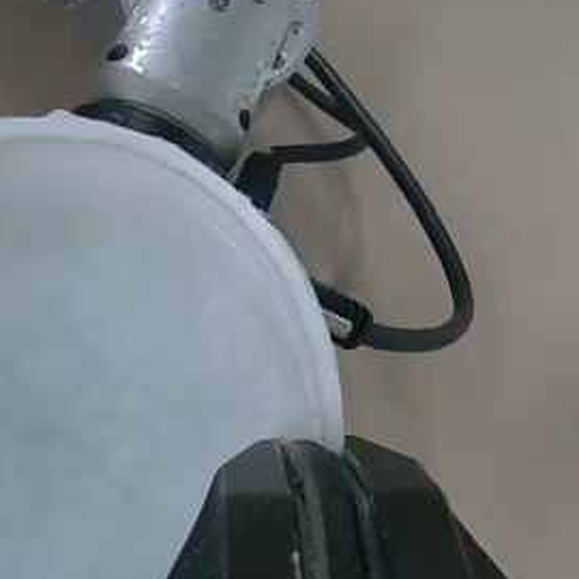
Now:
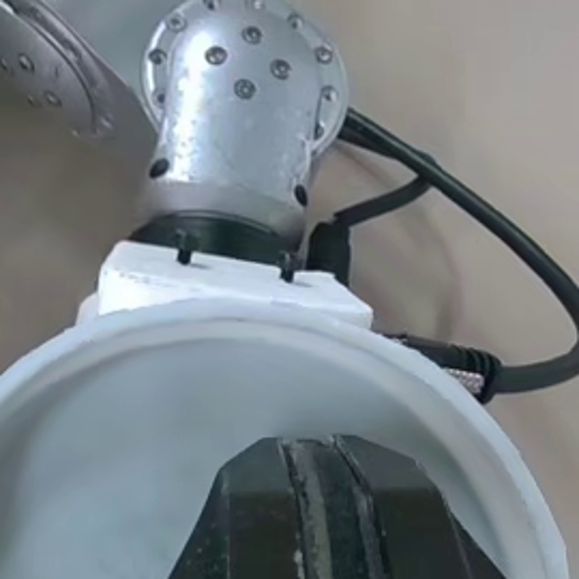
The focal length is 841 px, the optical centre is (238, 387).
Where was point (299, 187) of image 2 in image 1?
[244, 111]
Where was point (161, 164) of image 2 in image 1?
[121, 49]
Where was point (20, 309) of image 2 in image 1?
out of view
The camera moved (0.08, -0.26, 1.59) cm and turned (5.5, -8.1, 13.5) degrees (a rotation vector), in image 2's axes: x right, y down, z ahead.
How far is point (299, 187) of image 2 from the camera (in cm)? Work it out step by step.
Same point in image 1: (244, 111)
Lens distortion: small
Without the rotation = (244, 111) rotated by (-5.5, 8.1, -13.5) degrees = (307, 188)
Disparity in x = 307 − 299 = 8 px, too small to triangulate
Depth ≈ 21.5 cm
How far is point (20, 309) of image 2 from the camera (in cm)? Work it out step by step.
Same point in image 1: out of view, so can't triangulate
Depth ≈ 25.7 cm
